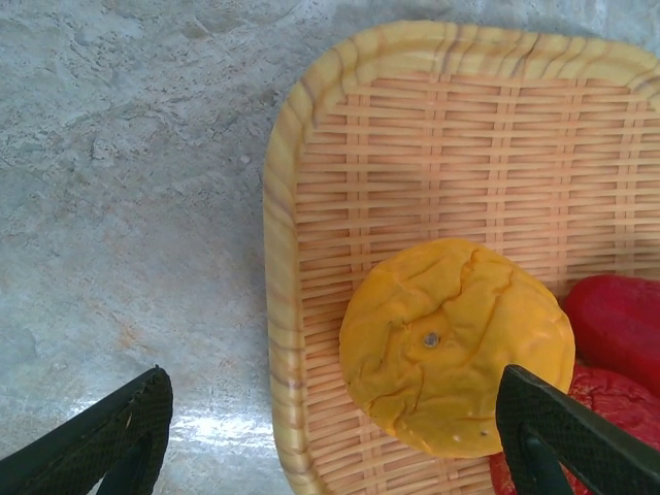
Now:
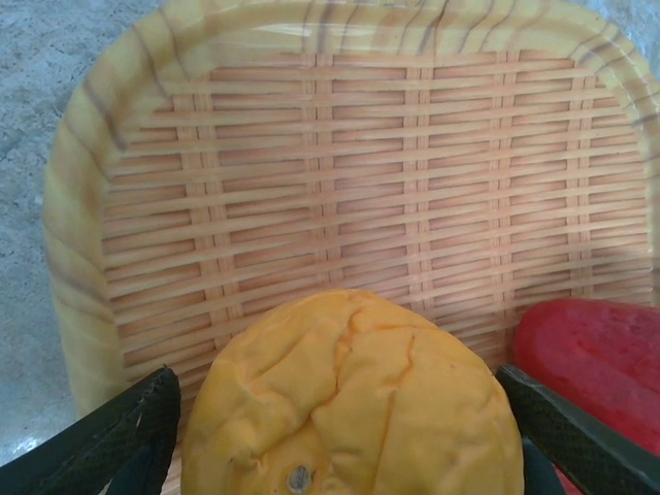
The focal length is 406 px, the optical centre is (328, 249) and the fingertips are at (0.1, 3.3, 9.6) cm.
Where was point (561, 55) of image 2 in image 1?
[620, 83]
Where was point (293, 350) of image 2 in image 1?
[433, 266]
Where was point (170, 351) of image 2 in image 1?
[325, 266]
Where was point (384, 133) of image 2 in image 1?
[479, 133]
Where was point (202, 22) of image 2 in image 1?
[376, 48]
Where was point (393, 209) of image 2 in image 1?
[479, 190]
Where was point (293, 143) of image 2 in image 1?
[416, 134]
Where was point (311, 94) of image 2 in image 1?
[433, 101]
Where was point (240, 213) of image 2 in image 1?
[376, 179]
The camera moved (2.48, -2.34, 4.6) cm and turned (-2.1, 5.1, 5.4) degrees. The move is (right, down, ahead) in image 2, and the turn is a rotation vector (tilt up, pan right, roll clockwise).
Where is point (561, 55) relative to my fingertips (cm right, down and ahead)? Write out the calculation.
Match in image 1: (620, 83)
Lens distortion: small
Without the rotation = (620, 83) rotated by (2.1, -5.1, -5.4) degrees = (556, 51)
Parallax in x = 556 - 561 = -5 px, too small to triangulate
Depth ≈ 13.0 cm
Right of the camera ≈ 7.6 cm
Down from the camera ≈ -6.3 cm
From the fingertips = (right, down, depth) - fingertips = (7.6, -6.3, 13.0) - (0.1, 3.3, 9.6) = (7.5, -9.6, 3.4) cm
Between the fingers? no
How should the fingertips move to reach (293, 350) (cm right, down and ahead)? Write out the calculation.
Match in image 1: (433, 266)
Lens distortion: small
Without the rotation = (433, 266) rotated by (2.1, -5.1, -5.4) degrees = (396, 243)
Parallax in y = 243 - 350 = -107 px
Pixels from centre = 243 - 249 = -6 px
Depth = (focal length × move down - pixels from centre × move ahead) / parallax = (406 × (-2.34) - (-6) × 4.6) / (-107) = (-950.04 - (-27.6)) / (-107) = -922.44 / (-107) = 8.6 cm
Right of the camera = (x - centre x) × depth / focal length = (293 - 328) × 8.6 / 406 = -0.7 cm
Down from the camera = (y - centre y) × depth / focal length = (350 - 249) × 8.6 / 406 = 2.1 cm
From the fingertips = (right, down, depth) - fingertips = (-0.7, 2.1, 8.6) - (0.1, 3.3, 9.6) = (-0.8, -1.2, -1.0) cm
Between the fingers? maybe
